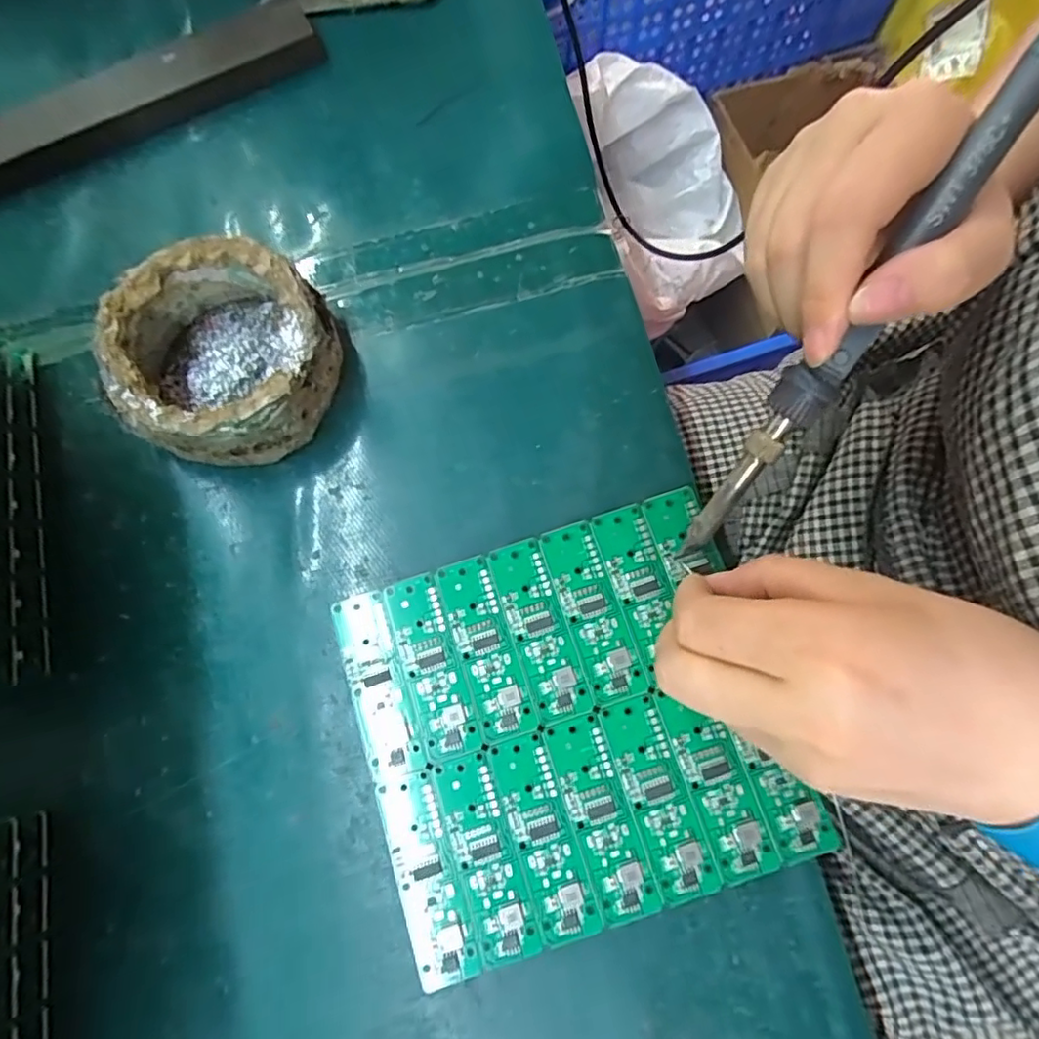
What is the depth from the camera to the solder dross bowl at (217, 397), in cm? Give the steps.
Edge pixels: (93, 350), (344, 350)
Actual span parallel to the image plane ≈ 10.4 cm
Span in the image = 344 - 93 = 251 px
Focal length ≈ 590 px
Distance = focal length · actual span / span in the image = 590 · 10.4 / 251 = 24.4 cm
